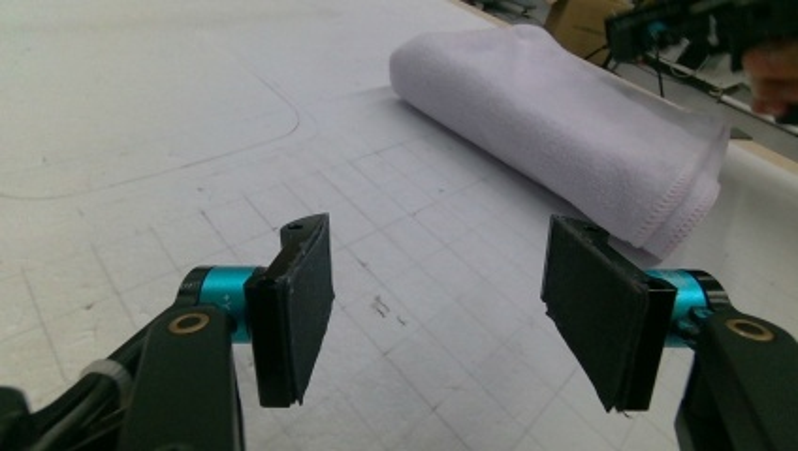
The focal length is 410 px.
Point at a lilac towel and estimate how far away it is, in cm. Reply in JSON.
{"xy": [623, 153], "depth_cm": 19.9}
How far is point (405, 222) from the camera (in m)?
0.193
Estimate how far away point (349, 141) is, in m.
0.232
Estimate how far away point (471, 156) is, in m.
0.249
